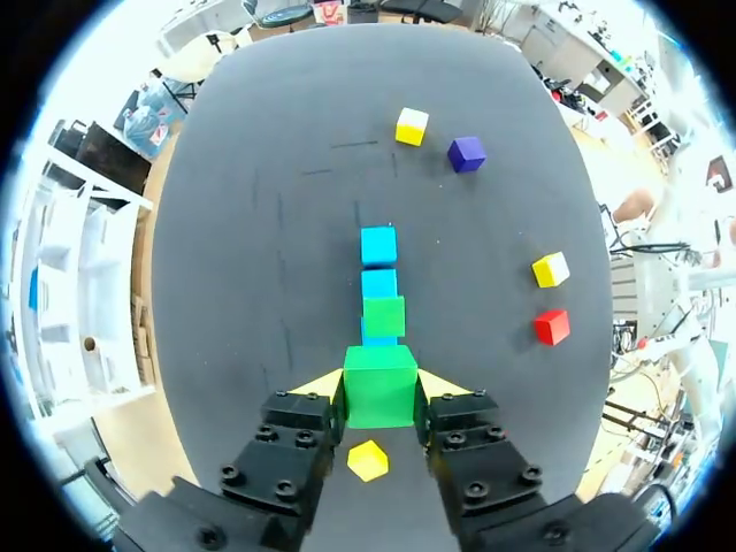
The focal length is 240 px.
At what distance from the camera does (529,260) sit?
24.6 centimetres

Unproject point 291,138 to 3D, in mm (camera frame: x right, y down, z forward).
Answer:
(-109, -177, 250)

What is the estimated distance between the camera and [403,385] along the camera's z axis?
99 millimetres

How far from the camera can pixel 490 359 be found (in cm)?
23.4

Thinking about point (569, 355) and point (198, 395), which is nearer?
point (198, 395)

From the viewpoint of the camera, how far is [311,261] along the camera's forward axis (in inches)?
9.33

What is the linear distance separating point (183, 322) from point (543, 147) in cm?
55.6

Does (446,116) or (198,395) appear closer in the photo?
(198,395)

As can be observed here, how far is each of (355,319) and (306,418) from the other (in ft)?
0.54

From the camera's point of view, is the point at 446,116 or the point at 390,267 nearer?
the point at 390,267

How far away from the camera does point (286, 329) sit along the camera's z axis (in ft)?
0.76

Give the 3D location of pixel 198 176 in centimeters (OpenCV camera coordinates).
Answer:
(-25.0, -14.4, 24.2)

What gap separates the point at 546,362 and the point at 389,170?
29.9cm

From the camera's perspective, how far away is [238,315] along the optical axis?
0.23m

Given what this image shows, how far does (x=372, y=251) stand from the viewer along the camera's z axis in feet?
0.69

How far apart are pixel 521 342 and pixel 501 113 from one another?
0.33m

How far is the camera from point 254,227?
238 mm

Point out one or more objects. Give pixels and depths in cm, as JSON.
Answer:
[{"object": "green cube", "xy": [381, 386], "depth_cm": 9.9}, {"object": "yellow cube", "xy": [369, 459], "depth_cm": 19.3}]
